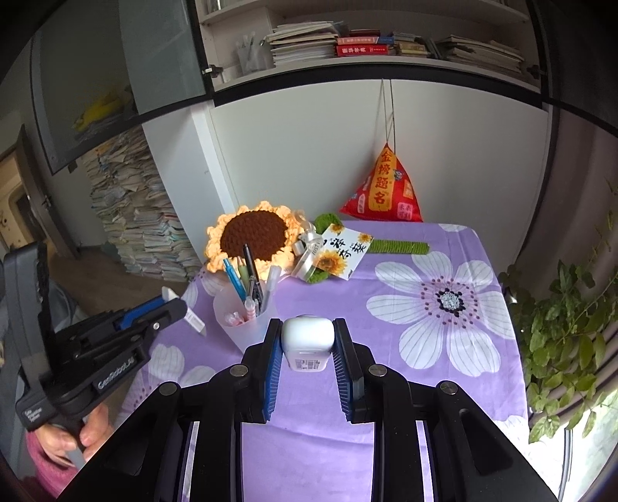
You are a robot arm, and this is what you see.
Quick one: depth of the spot at (138, 307) in centimeters? Roughly is fine.
Answer: 17 cm
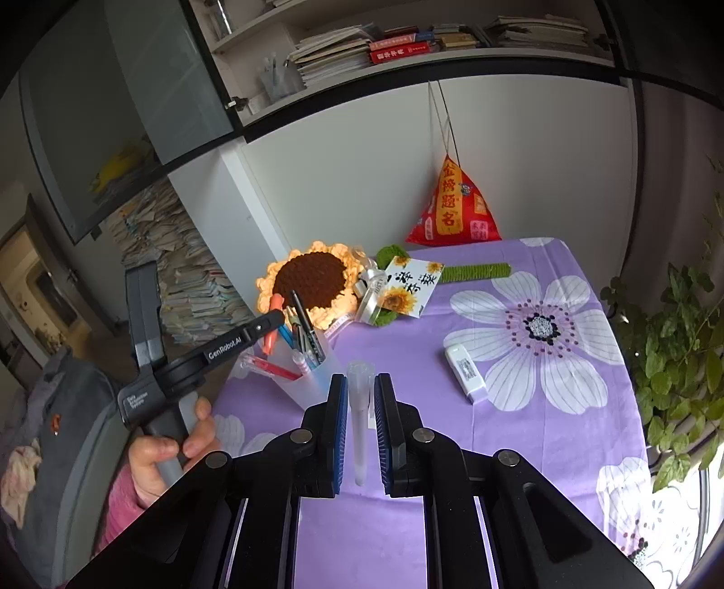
Quick one: depth of the white eraser @ (466, 372) in centimeters? Roughly is fine.
Answer: 29 cm
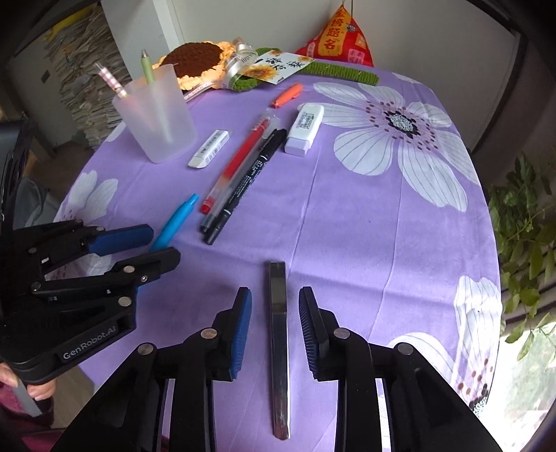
Quick one: depth of the crocheted sunflower @ (198, 63) in centimeters? Roughly is fine.
Answer: 25 cm
